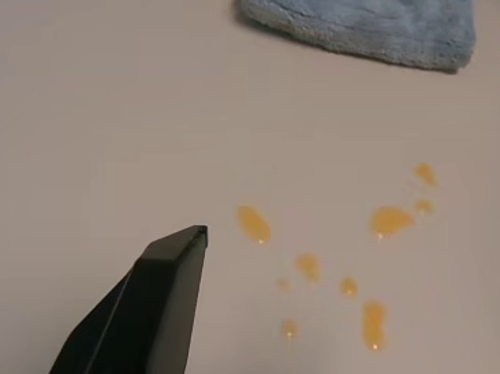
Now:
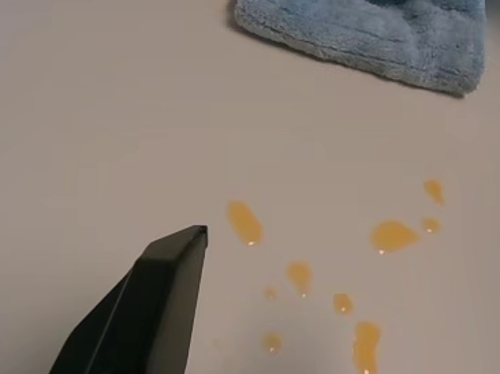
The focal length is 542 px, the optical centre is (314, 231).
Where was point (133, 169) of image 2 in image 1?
[163, 154]
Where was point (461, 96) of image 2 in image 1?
[454, 71]
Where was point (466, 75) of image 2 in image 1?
[460, 46]
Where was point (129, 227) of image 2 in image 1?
[165, 206]
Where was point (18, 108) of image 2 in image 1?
[53, 106]
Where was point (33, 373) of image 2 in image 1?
hidden
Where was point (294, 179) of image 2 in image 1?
[308, 153]
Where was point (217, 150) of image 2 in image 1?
[237, 132]
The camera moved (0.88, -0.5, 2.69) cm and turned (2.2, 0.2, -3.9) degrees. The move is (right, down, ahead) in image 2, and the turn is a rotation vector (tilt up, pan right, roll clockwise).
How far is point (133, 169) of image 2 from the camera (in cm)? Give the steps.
Match in image 1: (163, 154)
Lens distortion: small
Corrected for the turn = (163, 154) rotated by (-2.2, -0.2, 3.9) degrees = (167, 165)
Disparity in x = 167 − 133 = 34 px
Pixels from centre = 167 − 314 = -147 px
Depth = (focal length × move right − pixels from centre × move ahead) / disparity = (542 × 0.88 − (-147) × 2.69) / 34 = (476.96 − (-395.43)) / 34 = 872.39 / 34 = 25.7 cm
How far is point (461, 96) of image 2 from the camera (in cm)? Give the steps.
Match in image 1: (454, 71)
Lens distortion: small
Corrected for the turn = (454, 71) rotated by (-2.2, -0.2, 3.9) degrees = (460, 103)
Disparity in y = 103 − 96 = 7 px, too small to triangulate
Depth ≈ 34.3 cm
